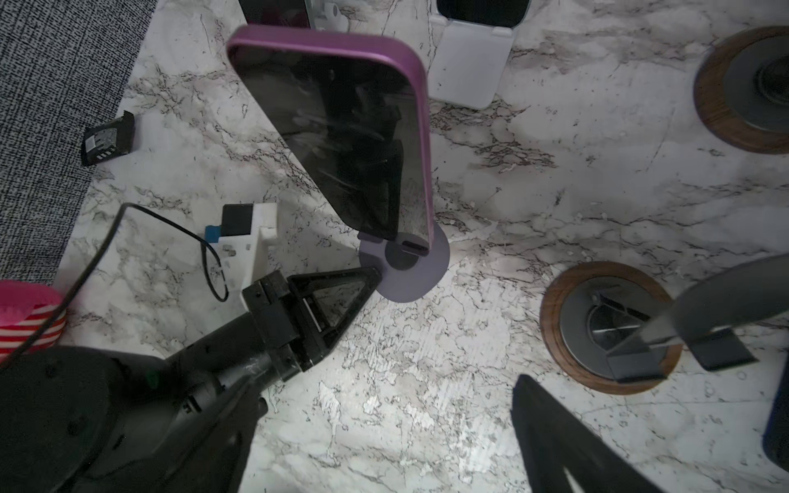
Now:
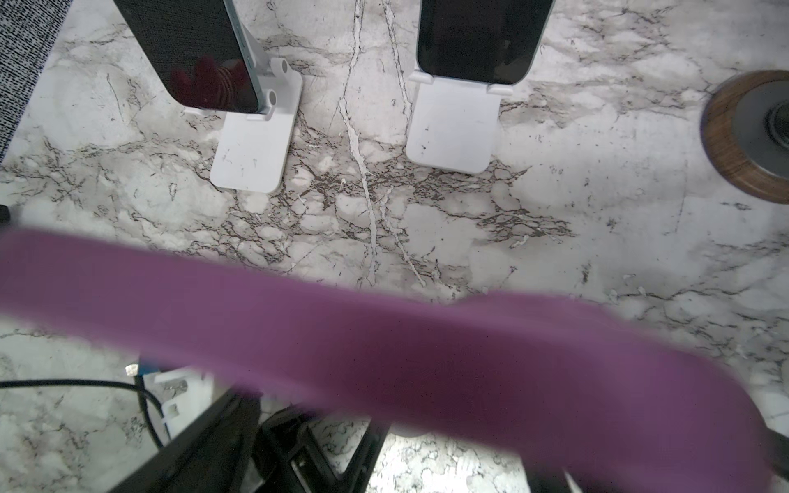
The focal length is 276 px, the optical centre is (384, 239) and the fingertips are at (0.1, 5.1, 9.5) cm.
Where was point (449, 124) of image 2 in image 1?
[463, 65]
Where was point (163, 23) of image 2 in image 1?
out of view
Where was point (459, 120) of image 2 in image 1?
[472, 62]
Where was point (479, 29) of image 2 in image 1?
out of view
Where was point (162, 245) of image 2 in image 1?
[235, 150]
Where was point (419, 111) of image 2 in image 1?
[441, 53]
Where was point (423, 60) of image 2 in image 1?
[441, 4]
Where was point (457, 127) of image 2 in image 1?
[470, 68]
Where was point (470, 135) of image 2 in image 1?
[479, 76]
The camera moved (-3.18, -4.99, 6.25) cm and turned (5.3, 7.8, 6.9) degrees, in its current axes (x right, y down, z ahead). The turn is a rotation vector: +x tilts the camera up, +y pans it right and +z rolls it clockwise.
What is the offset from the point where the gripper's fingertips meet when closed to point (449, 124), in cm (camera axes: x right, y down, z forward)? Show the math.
In image 1: (463, 65)
Lens distortion: small
Corrected for the turn = (463, 65) rotated by (-5.3, -7.8, -6.9) degrees = (403, 97)
Shift in x = 403 − 449 = -46 px
Pixels from centre = 403 − 384 = 19 px
Depth = (focal length × move right − pixels from centre × move ahead) ÷ shift = (276 × (-3.18) − 19 × 6.25) ÷ (-46) = (-877.68 − 118.75) ÷ (-46) = -996.43 ÷ (-46) = 21.7 cm
Right of the camera ≈ 5.2 cm
Down from the camera ≈ -8.4 cm
From the fingertips = (right, down, depth) − fingertips = (5.2, -8.4, 21.7) − (0.1, 5.1, 9.5) = (5.1, -13.5, 12.2) cm
If I closed now, would that point be between the fingertips? no
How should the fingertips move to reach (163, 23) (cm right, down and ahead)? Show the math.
In image 1: out of view, so can't triangulate
Depth by eye ≈ 16.9 cm
Right of the camera ≈ -13.5 cm
Down from the camera ≈ -12.3 cm
From the fingertips = (right, down, depth) − fingertips = (-13.5, -12.3, 16.9) − (0.1, 5.1, 9.5) = (-13.6, -17.4, 7.4) cm
If I closed now, would that point be between the fingertips? no
